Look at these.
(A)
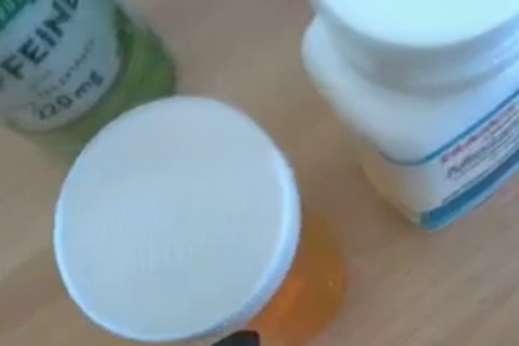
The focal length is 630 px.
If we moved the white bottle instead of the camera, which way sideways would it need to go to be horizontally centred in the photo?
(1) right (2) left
2
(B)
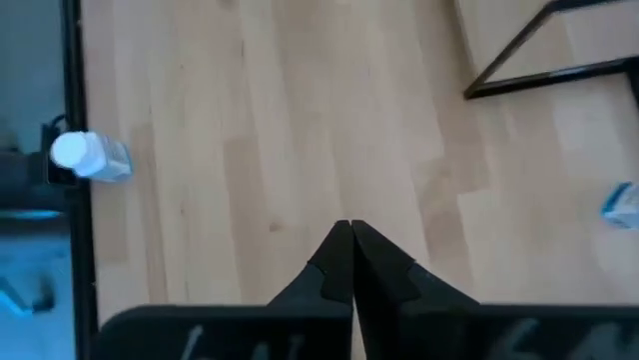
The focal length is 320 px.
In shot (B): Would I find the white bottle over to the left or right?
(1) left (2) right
1
